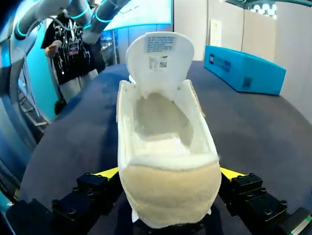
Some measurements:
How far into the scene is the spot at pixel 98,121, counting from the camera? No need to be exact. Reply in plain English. I'd estimate 28 cm.
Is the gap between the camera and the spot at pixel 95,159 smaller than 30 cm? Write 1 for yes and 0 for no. 1
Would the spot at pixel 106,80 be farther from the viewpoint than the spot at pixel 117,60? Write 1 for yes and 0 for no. 0
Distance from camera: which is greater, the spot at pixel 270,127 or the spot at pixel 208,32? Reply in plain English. I'd go with the spot at pixel 208,32.
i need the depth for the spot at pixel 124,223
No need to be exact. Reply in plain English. 11 cm or so.
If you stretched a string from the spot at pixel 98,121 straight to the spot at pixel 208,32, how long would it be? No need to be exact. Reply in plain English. 226 cm or so.
